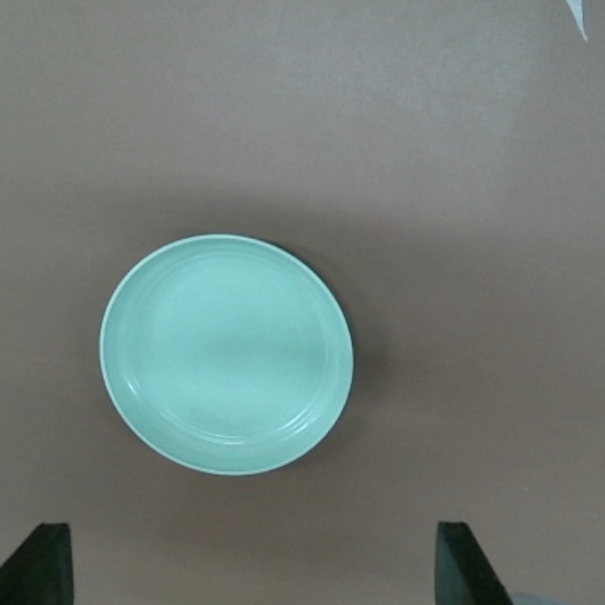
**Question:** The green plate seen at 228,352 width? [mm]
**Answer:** 194 mm

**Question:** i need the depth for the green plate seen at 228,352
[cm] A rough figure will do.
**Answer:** 49 cm

